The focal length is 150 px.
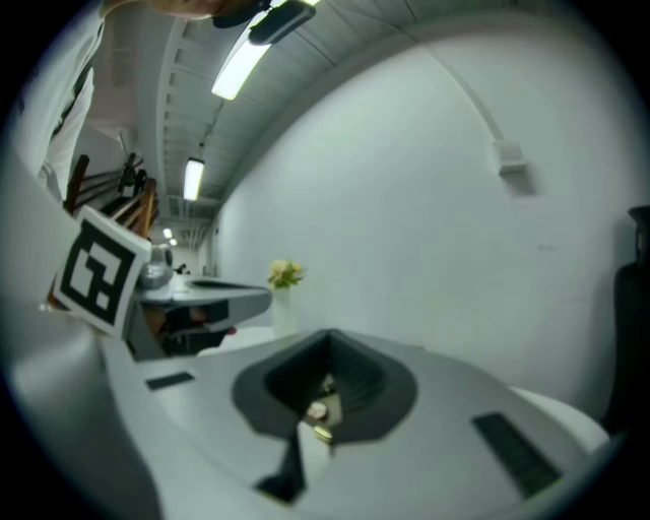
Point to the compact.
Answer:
[318,410]

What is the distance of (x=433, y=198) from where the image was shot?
0.401m

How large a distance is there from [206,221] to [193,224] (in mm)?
632

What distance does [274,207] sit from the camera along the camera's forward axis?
1018mm

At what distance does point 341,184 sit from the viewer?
0.634 metres

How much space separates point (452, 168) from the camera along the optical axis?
352 mm

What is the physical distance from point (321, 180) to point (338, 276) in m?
0.482

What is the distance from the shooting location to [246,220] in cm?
141.8

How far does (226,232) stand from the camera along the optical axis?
2.002 meters

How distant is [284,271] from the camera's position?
52.2 cm

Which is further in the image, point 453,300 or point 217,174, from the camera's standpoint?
point 217,174

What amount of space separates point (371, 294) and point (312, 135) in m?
0.945

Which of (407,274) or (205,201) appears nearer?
(407,274)

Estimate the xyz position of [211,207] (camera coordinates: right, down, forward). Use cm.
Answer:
(-294.8, -124.9, 322.7)

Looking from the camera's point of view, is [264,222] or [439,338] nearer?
[439,338]

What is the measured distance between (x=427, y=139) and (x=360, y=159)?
27.4cm

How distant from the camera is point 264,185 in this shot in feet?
3.861

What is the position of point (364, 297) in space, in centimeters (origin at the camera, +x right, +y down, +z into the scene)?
(13.5, 15.1, 55.4)
